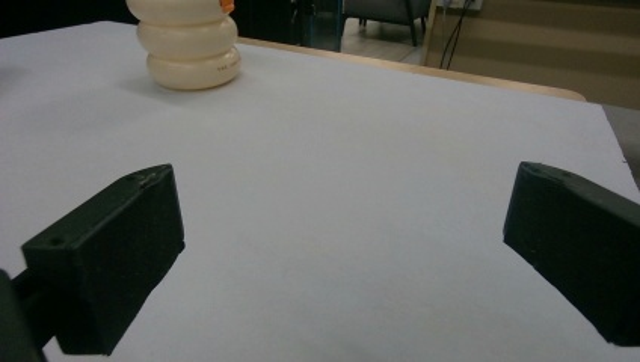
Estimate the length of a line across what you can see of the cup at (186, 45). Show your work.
Actual size ~ 9.2 cm
Edge pixels: (142, 45), (234, 45)
Size in the image = 234 - 142 = 92 px
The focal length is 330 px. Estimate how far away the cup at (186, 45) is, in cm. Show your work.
Depth = focal length * actual size / size in the image = 330 * 9.2 / 92 = 33.0 cm
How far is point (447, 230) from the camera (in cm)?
19.1
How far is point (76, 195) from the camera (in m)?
0.214
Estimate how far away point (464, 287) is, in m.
0.160
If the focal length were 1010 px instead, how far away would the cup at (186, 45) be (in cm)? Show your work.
Depth = focal length * actual size / size in the image = 1010 * 9.2 / 92 = 101.0 cm
